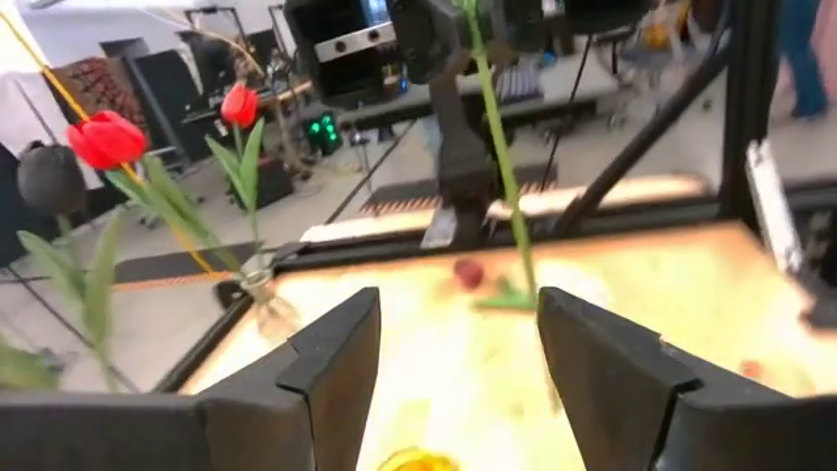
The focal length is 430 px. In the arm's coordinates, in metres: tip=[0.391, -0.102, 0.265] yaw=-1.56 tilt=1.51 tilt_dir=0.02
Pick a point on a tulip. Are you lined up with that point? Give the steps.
Tulip: pixel (109, 143)
Where the gripper would land if lowered straight down: below the picture
Offset right in the picture ≈ -0.286 m
Offset up in the picture ≈ 0.286 m
Picture right, in the arm's axes = (cos(yaw), sin(yaw)) = (cos(-1.56), sin(-1.56)) = (0.011, -1.000)
Picture up, in the arm's axes = (-sin(yaw), cos(yaw)) = (1.000, 0.011)
Move = offset right * picture right + offset up * picture up = -0.286 * (0.011, -1.000) + 0.286 * (1.000, 0.011) = (0.283, 0.289) m
Goal = tip + move = (0.391, -0.102) + (0.283, 0.289) = (0.674, 0.187) m
Length of the move = sqrt(0.283^2 + 0.289^2) = 0.404 m
Lined up (within 0.02 m)? 0.404 >= 0.02, so no
